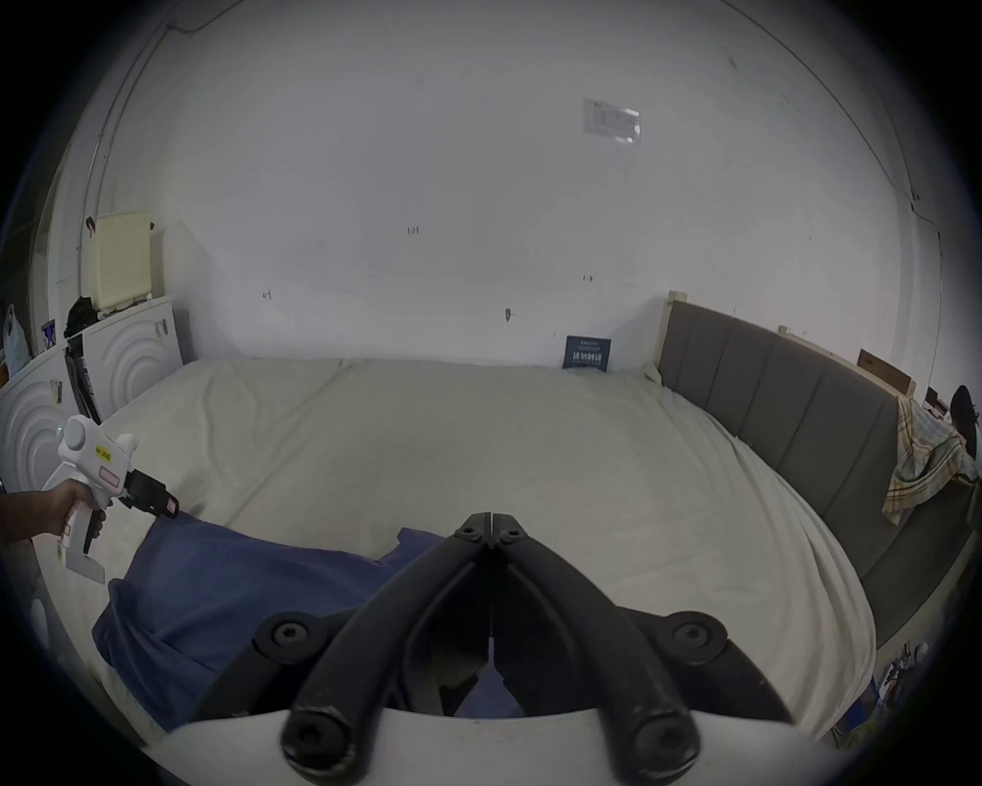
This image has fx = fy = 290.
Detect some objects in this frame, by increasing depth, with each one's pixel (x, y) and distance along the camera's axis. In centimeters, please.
beige bed sheet: [641, 489]; 44.0 cm
dark blue book: [580, 351]; 104.6 cm

